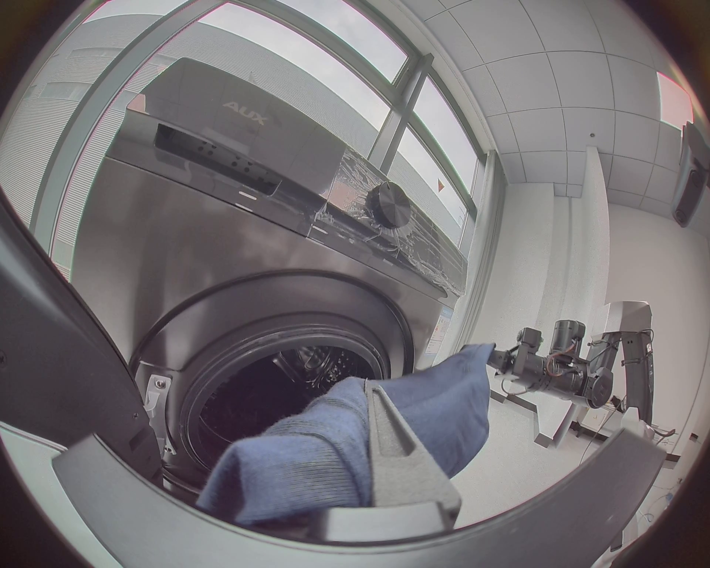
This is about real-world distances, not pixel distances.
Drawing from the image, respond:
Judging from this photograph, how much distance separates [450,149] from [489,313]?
6.284 ft

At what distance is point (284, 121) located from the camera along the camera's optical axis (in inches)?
5.50

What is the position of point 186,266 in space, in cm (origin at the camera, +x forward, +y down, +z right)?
(12.7, -1.4, -13.9)

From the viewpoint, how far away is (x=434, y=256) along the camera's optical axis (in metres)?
0.303

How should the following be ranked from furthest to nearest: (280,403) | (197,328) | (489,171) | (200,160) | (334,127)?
(489,171), (334,127), (280,403), (197,328), (200,160)

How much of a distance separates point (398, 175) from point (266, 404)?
140.9cm

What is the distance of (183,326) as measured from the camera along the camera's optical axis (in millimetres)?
134

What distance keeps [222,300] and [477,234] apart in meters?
2.248

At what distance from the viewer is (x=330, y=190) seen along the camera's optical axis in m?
0.176

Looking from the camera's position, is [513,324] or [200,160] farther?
[513,324]

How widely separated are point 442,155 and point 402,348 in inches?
71.09

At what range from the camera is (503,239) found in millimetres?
2069

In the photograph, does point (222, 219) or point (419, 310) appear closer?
point (222, 219)

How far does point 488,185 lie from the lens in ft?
5.795

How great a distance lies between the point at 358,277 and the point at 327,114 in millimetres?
1143

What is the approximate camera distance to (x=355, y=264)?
21.9 centimetres

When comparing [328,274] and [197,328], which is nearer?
[197,328]

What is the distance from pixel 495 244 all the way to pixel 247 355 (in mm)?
2735

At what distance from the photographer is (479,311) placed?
2.106 metres

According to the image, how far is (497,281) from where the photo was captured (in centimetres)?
205.2

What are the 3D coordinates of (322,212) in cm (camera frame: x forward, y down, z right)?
(17.8, -6.9, -3.1)

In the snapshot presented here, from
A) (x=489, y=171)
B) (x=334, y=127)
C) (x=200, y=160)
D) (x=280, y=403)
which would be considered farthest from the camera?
(x=489, y=171)

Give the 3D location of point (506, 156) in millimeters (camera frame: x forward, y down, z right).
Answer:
(1716, -1594, 1896)
